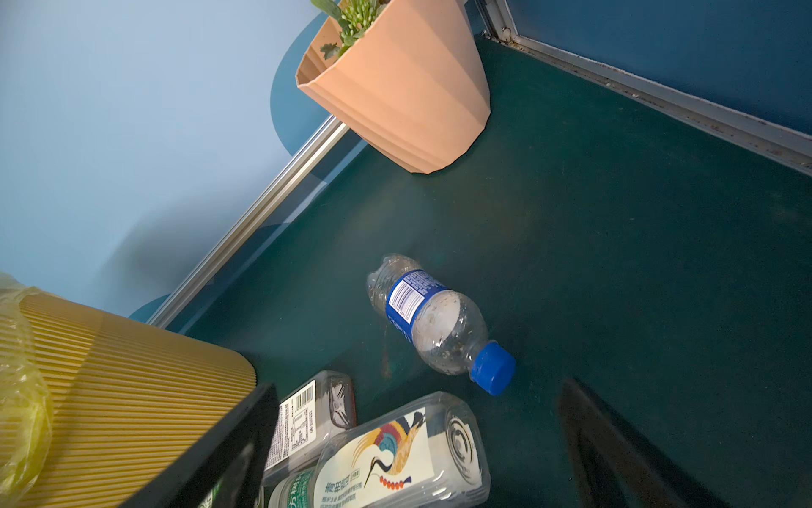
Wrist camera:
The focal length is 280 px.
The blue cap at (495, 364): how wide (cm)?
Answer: 3.0 centimetres
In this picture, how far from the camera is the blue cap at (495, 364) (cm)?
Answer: 19.7 centimetres
